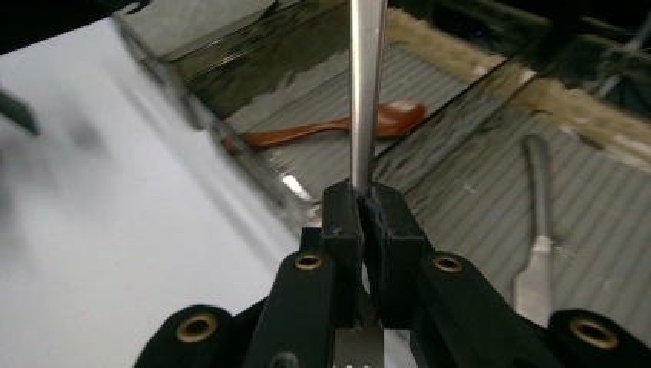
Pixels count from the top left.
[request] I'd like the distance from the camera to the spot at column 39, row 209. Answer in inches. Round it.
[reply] approx. 11 in
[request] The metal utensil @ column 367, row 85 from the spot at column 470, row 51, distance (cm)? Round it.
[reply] approx. 31 cm
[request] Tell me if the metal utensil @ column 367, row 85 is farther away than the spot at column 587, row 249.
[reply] no
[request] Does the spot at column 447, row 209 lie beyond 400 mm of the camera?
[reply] no
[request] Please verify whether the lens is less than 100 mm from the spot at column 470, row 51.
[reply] no
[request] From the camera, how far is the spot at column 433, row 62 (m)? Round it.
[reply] approx. 0.36 m
